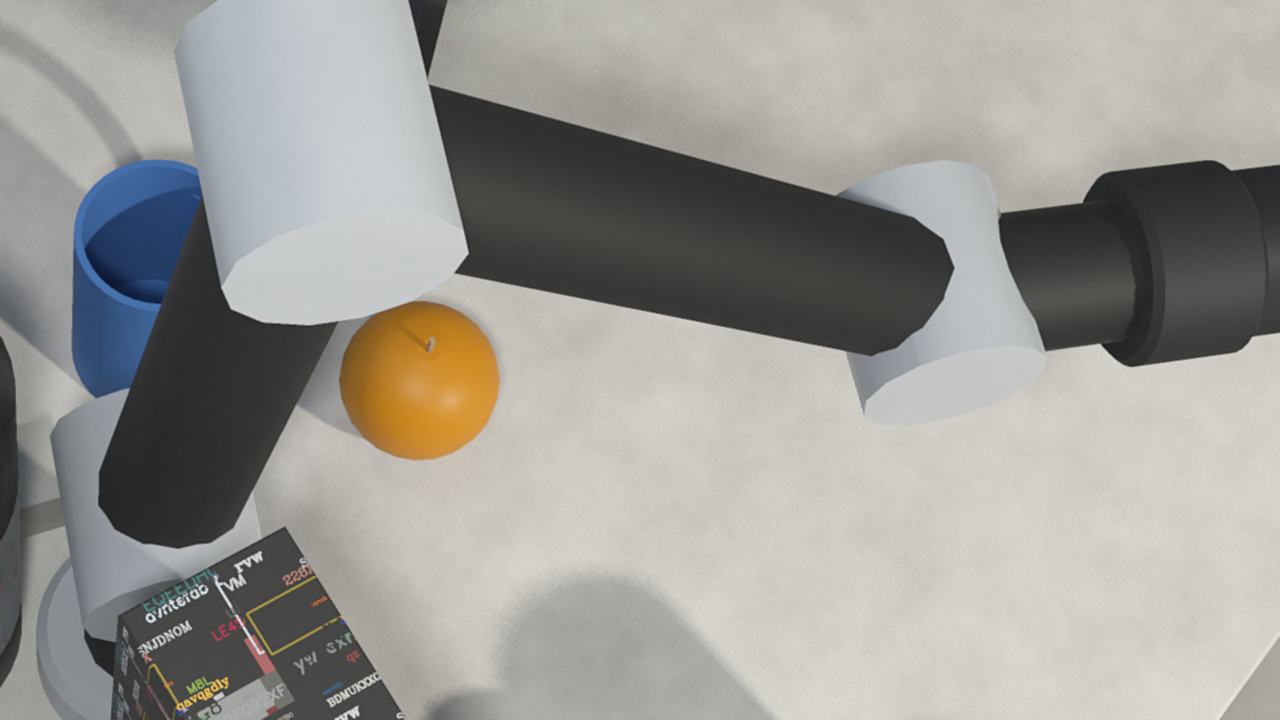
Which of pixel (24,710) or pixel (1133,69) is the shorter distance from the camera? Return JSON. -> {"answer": "pixel (24,710)"}
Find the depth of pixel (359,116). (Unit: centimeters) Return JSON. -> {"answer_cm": 67.2}
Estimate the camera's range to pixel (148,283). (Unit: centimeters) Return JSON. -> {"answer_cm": 112.1}
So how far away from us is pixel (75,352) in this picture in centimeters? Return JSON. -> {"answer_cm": 109.0}
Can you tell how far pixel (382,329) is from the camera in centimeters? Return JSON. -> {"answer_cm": 107.8}
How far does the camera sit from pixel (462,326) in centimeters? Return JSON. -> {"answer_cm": 108.5}
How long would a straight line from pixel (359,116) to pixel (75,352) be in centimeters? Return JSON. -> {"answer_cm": 45.1}
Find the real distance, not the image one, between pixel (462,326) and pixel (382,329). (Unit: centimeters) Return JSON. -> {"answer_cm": 3.3}
